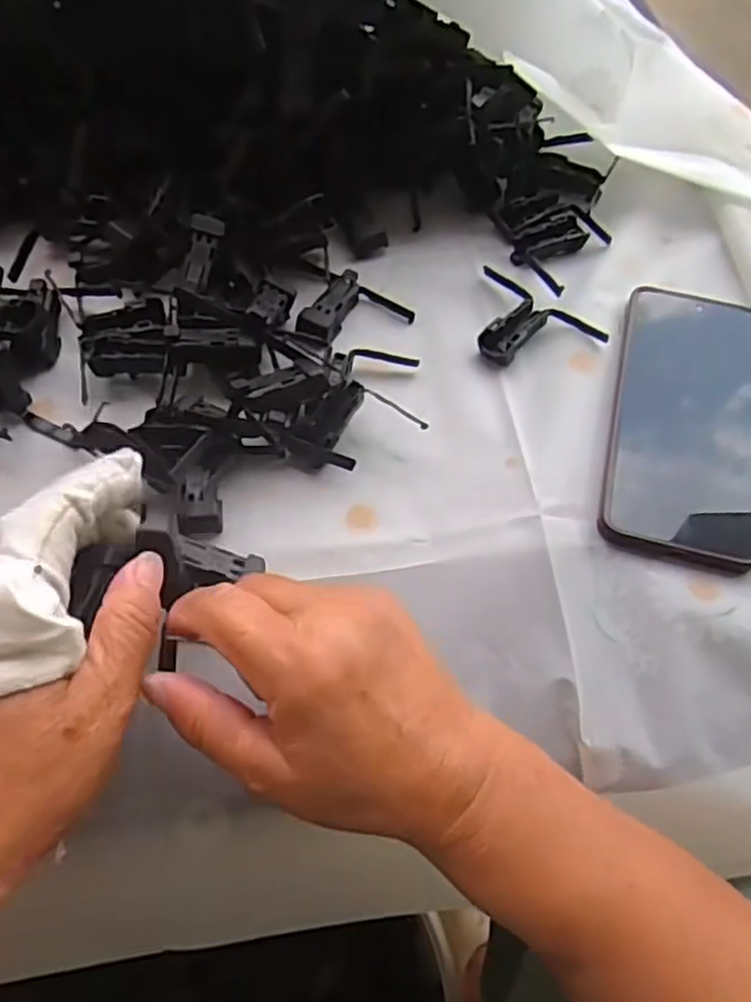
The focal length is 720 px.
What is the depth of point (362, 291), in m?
0.404
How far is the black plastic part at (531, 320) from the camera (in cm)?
40.9
